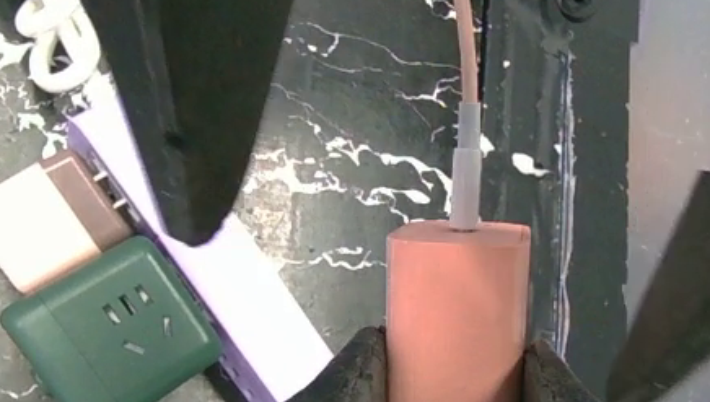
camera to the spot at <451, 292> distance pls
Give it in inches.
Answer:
4.9 in.
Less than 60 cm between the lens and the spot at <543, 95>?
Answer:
Yes.
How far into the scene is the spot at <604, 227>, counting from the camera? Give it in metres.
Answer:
0.445 m.
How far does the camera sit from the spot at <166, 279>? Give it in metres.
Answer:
0.278 m.
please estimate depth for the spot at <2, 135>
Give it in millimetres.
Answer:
324 mm.
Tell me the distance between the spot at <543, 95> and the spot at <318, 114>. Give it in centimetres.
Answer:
15.6 cm.
